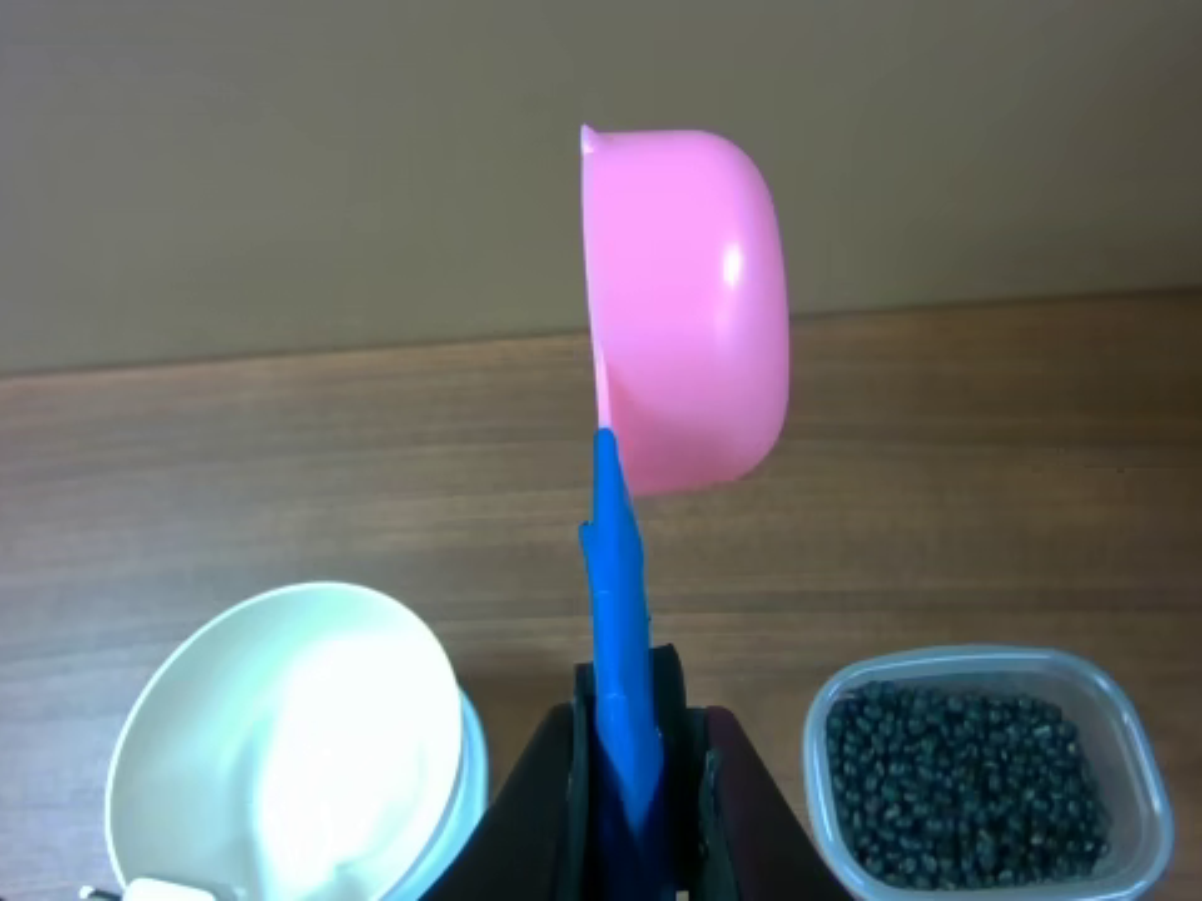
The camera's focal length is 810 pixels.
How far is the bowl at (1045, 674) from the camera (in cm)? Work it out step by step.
True size ≈ 16.3 cm
Edge pixels: (805, 773), (1158, 773)
Size in the image = 1158 - 805 = 353 px
Distance from the camera = focal length × true size / size in the image = 810 × 16.3 / 353 = 37.4 cm
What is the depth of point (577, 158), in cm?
50.1
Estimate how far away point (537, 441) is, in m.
0.586
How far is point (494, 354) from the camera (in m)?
0.632
